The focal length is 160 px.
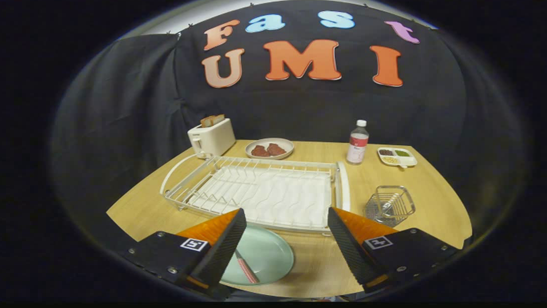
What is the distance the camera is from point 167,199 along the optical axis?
1.211ft

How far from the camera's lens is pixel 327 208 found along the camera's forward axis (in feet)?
1.154

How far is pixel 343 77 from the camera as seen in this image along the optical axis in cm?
59.1

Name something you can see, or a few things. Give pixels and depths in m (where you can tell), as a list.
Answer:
- white dish rack (262,191): 0.438 m
- plastic bottle (357,142): 0.469 m
- red-and-white patterned handle (246,268): 0.213 m
- small divided snack tray (397,156): 0.502 m
- wooden table (427,189)
- wire basket (390,205)

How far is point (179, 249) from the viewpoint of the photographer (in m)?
0.063

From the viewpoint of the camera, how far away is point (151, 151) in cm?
96.3

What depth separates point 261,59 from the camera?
0.665m

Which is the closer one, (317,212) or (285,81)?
(317,212)

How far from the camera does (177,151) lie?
1.091 m

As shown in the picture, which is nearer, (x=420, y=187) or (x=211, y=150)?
(x=420, y=187)

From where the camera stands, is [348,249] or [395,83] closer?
[348,249]

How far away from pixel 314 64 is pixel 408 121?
0.533m

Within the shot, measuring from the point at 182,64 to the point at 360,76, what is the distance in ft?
3.442

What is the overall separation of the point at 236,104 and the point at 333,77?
52.5 centimetres

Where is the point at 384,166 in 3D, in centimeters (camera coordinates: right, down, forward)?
(39.5, 5.0, 48.9)

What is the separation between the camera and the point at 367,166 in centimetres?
50.4

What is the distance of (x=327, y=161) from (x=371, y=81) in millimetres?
457

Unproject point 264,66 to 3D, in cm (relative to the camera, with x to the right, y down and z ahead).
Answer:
(-5.1, -48.3, 68.0)
